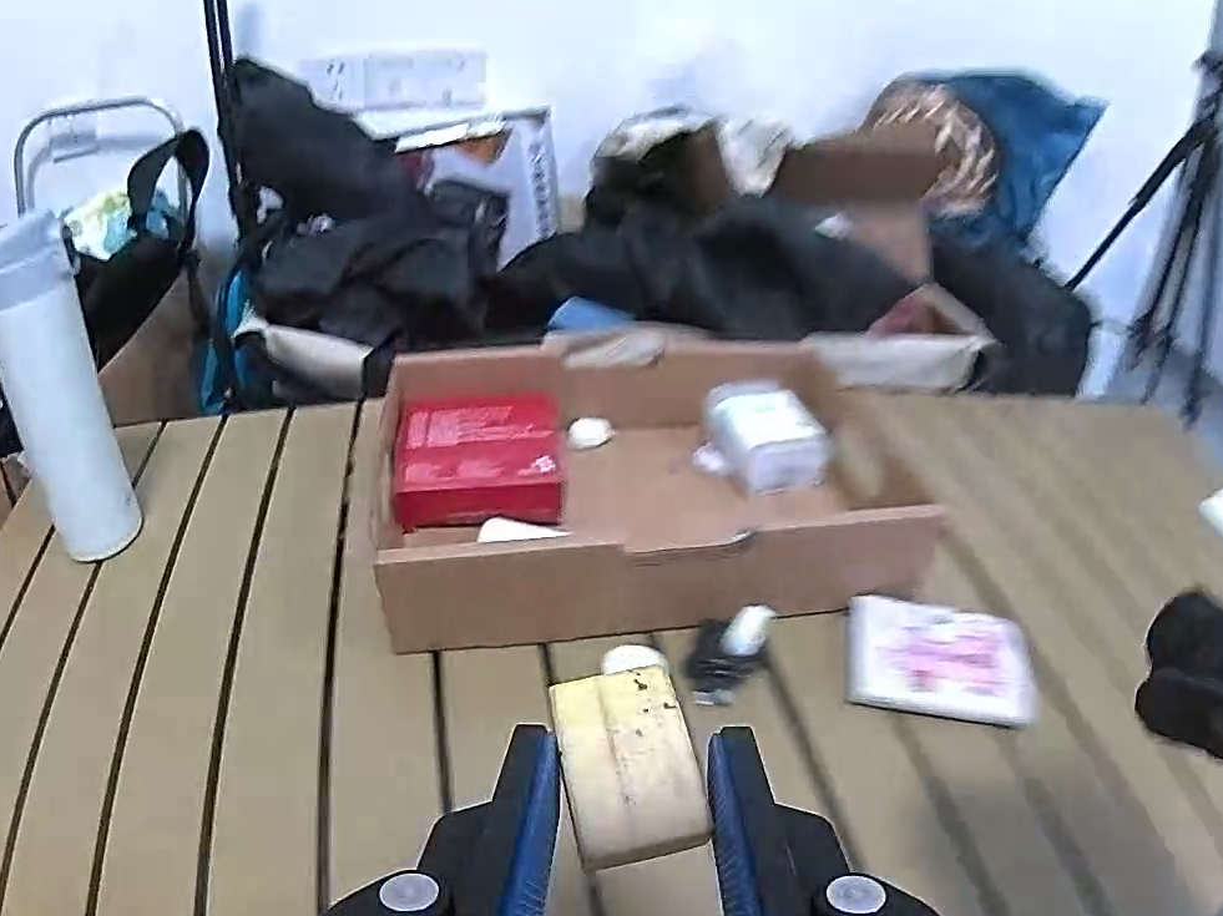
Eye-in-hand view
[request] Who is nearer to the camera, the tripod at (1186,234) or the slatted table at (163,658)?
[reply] Depth-wise, of the tripod at (1186,234) and the slatted table at (163,658), the nearer is the slatted table.
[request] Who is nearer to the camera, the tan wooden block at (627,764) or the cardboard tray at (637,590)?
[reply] Depth-wise, of the tan wooden block at (627,764) and the cardboard tray at (637,590), the nearer is the tan wooden block.
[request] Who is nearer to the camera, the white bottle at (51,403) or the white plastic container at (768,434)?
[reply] Depth-wise, of the white bottle at (51,403) and the white plastic container at (768,434), the nearer is the white bottle.
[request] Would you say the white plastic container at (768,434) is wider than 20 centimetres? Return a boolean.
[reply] false
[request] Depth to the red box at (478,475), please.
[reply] As far as I can tell, the red box at (478,475) is 45.2 centimetres from the camera.
